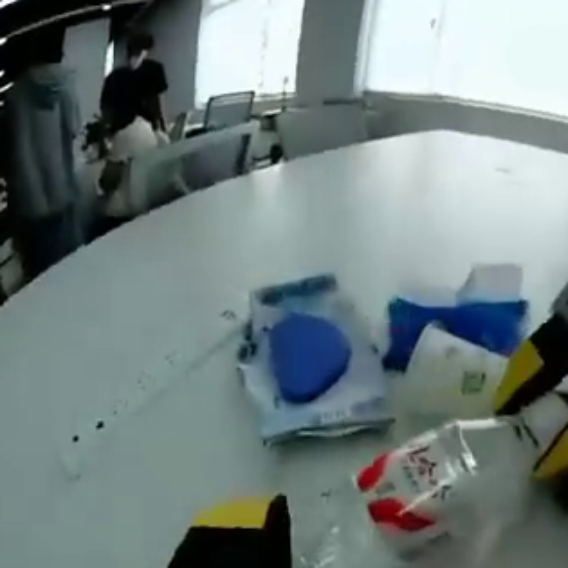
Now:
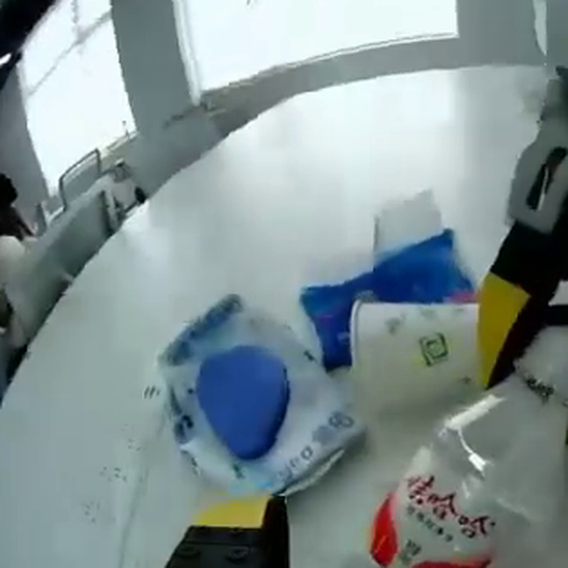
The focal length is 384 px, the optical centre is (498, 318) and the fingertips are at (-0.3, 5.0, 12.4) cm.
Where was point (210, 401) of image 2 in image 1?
[279, 344]
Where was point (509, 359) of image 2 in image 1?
[516, 404]
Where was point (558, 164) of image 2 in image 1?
out of view
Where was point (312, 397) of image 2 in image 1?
[363, 379]
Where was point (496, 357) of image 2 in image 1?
[506, 400]
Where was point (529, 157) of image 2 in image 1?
out of view
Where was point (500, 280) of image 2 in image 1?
[532, 348]
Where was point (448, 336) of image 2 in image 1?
[488, 377]
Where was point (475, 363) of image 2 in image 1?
[491, 399]
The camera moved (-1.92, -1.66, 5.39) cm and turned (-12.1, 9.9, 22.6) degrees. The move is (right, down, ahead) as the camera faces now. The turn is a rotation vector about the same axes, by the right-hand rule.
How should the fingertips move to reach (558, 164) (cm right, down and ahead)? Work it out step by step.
Match in image 1: out of view, so can't triangulate
Depth by eye ≈ 13.4 cm
Right of the camera ≈ 2.2 cm
Down from the camera ≈ -5.7 cm
Offset = (right, down, depth) - fingertips = (2.2, -5.7, 13.4) - (-0.3, 5.0, 12.4) = (2.5, -10.7, 1.0) cm
Is that point where the fingertips would close? no
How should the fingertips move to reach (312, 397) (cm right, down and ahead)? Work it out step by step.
Match in image 1: (363, 379)
Lens distortion: large, but it has little effect on this depth
With the camera's turn undone = (363, 379) rotated by (12.1, -9.9, -22.6) degrees = (310, 363)
Shift in y = 363 - 397 = -34 px
Pixels from centre = 363 - 318 = 45 px
Depth = (focal length * move down - pixels from centre * move ahead) / shift = (384 * (-1.66) - 45 * 5.39) / (-34) = (-637.44 - 242.55) / (-34) = -879.99 / (-34) = 25.9 cm
Right of the camera ≈ -13.9 cm
Down from the camera ≈ 5.9 cm
Offset = (right, down, depth) - fingertips = (-13.9, 5.9, 25.9) - (-0.3, 5.0, 12.4) = (-13.6, 0.9, 13.5) cm
Is that point where the fingertips would close? no
